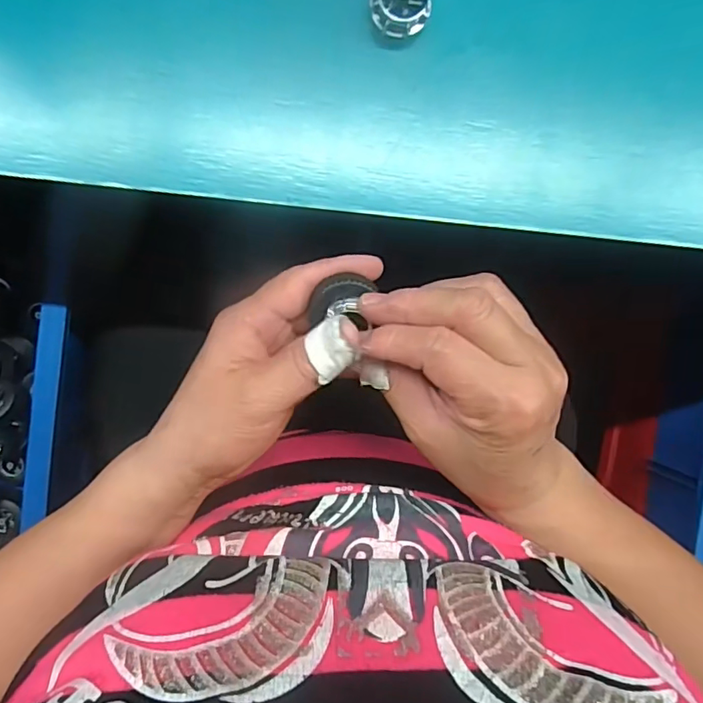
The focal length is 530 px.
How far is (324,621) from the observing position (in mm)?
196

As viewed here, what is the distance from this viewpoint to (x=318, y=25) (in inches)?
9.44

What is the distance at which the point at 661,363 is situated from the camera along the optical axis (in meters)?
0.567

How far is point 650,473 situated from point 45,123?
0.597 m

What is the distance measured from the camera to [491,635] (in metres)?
0.195

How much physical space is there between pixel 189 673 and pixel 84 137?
217 mm

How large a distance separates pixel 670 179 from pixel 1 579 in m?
0.380

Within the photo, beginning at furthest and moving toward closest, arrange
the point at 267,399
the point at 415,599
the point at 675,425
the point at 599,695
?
the point at 675,425 → the point at 267,399 → the point at 415,599 → the point at 599,695

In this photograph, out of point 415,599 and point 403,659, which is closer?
point 403,659

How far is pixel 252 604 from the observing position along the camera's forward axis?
0.657 ft

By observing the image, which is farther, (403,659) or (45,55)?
(45,55)

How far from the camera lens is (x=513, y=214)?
0.252 meters

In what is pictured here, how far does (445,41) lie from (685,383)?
421 millimetres

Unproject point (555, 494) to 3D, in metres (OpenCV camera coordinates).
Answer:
(0.100, 0.072, 0.274)

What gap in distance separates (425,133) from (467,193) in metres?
0.032

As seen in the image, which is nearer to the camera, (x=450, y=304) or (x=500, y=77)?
(x=450, y=304)

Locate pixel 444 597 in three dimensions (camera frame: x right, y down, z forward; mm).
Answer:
(36, 97, 210)

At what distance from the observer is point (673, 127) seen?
267mm

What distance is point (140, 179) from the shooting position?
228 mm

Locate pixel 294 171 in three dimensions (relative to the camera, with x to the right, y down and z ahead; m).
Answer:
(-0.026, -0.078, 0.238)

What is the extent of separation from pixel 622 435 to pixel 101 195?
0.564 meters

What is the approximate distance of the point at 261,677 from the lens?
6.89 inches

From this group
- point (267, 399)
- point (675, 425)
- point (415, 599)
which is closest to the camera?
point (415, 599)
